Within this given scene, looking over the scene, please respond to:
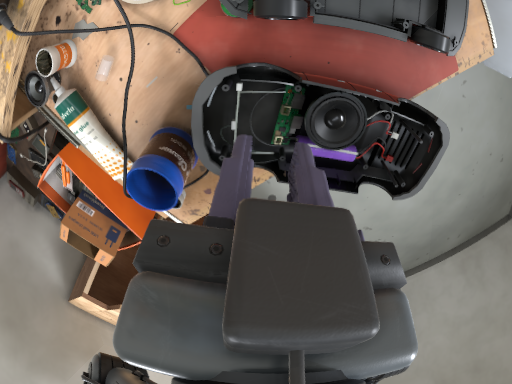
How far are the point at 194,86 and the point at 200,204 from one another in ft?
0.536

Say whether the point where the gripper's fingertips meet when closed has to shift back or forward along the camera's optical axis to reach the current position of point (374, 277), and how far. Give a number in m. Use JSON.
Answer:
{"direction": "back", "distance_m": 0.090}

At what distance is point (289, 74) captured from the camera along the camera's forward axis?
0.157m

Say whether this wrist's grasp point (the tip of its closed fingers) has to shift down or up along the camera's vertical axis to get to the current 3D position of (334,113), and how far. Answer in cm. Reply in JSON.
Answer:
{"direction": "up", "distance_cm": 4.2}

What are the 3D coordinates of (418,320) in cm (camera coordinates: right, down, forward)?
(150.4, 118.9, 146.5)

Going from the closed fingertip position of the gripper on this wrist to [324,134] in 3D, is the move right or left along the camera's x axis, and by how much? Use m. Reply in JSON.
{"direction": "right", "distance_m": 0.052}

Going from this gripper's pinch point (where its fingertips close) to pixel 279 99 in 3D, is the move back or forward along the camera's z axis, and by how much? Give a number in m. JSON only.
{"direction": "forward", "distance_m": 0.035}

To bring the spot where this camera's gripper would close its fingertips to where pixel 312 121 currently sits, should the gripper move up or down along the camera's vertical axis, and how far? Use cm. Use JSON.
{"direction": "up", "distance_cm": 3.5}

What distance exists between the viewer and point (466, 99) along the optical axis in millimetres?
713

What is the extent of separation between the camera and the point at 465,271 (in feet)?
4.545

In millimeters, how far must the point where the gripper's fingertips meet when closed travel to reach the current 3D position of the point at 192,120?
71

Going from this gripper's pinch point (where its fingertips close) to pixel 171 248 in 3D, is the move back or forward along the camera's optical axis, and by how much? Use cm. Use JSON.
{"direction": "back", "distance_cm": 8.9}

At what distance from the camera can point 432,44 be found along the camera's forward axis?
0.114m

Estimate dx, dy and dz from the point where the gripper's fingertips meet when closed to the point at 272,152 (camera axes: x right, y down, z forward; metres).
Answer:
(0.005, -0.012, 0.058)

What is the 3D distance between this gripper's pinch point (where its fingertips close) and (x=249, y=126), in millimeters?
62

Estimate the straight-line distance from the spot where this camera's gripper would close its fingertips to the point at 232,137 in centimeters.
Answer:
6.8

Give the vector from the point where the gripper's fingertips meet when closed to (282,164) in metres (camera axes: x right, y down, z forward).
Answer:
(0.016, -0.002, 0.066)

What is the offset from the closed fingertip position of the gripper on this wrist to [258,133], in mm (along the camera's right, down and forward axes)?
(-8, -31, 55)

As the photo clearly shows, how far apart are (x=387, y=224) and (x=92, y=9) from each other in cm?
167.7

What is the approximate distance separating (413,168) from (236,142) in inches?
8.17
